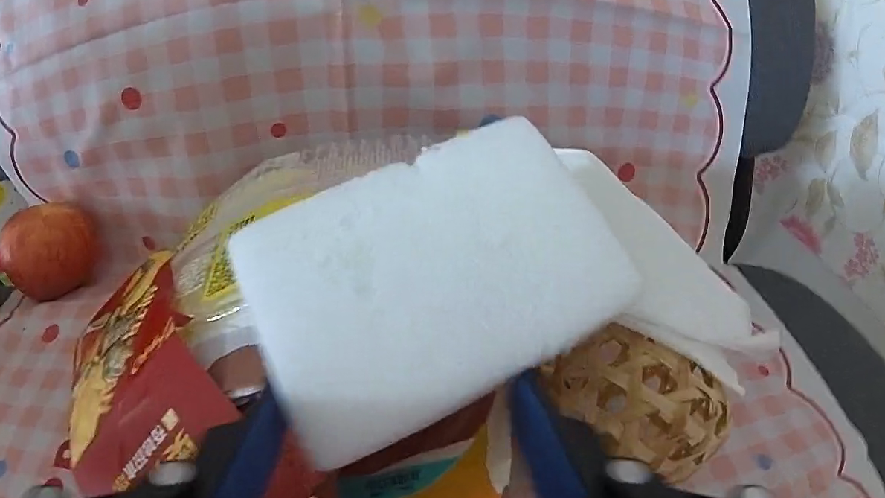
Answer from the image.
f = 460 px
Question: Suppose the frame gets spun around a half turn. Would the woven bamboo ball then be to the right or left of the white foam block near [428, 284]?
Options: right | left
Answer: left

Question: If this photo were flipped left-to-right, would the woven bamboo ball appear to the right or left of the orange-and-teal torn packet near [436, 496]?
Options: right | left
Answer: left

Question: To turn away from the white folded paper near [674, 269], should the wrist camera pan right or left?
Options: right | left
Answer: left

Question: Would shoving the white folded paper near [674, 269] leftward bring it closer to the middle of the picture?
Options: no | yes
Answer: yes

